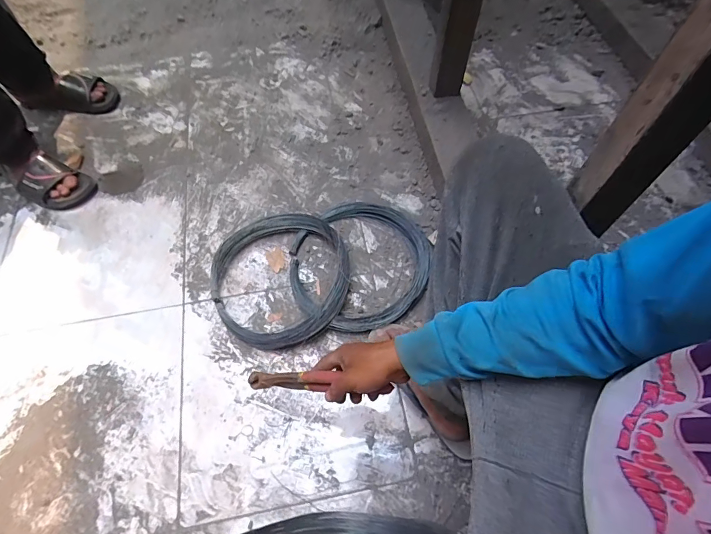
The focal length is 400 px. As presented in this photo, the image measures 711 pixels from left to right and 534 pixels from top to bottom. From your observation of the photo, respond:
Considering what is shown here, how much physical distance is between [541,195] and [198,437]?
66.1cm

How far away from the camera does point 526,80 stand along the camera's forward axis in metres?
1.128

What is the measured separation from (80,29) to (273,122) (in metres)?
0.778

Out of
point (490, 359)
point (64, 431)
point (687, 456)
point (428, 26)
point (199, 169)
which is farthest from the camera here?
point (428, 26)

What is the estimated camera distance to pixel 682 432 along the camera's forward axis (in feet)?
0.871

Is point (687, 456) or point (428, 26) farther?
point (428, 26)

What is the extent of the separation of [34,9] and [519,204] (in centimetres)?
164.3

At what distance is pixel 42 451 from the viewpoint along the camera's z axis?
686 mm

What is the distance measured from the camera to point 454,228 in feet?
1.592

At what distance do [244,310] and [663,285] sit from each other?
0.681 metres

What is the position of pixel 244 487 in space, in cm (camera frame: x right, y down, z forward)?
(-18.5, 36.5, 66.1)

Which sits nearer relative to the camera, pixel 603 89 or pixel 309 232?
pixel 309 232

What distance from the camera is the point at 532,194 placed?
1.437ft

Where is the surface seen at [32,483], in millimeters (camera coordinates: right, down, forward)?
(-538, 360, 663)

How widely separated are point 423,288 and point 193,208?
21.77 inches

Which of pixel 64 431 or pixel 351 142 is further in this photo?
pixel 351 142

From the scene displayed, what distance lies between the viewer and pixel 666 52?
13.59 inches

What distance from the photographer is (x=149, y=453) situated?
2.247ft

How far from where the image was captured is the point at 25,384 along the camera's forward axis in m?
0.733

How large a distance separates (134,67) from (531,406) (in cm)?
128.2

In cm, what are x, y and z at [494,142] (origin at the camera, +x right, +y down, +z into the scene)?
(15.5, -13.9, 44.4)

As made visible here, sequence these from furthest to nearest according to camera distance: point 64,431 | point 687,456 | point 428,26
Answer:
1. point 428,26
2. point 64,431
3. point 687,456

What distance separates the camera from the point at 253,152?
998 mm
